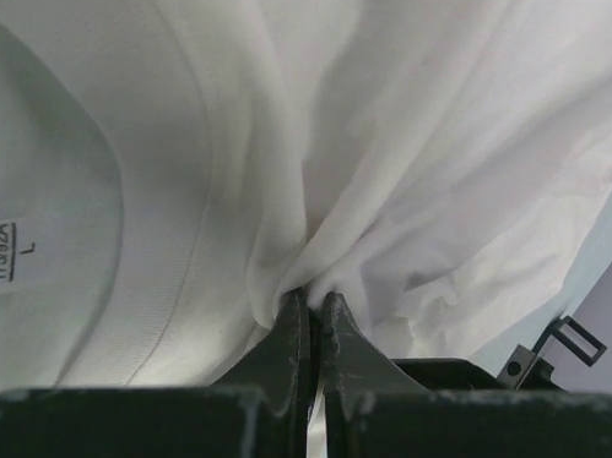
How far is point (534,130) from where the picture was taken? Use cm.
I'd estimate 25.4 centimeters.
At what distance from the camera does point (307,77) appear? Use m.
About 0.145 meters.
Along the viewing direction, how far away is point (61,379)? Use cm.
It's about 12.8 centimeters away.
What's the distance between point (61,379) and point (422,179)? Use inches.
Estimated: 6.0 inches.
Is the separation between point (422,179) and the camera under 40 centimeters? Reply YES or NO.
YES
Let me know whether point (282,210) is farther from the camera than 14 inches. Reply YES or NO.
NO
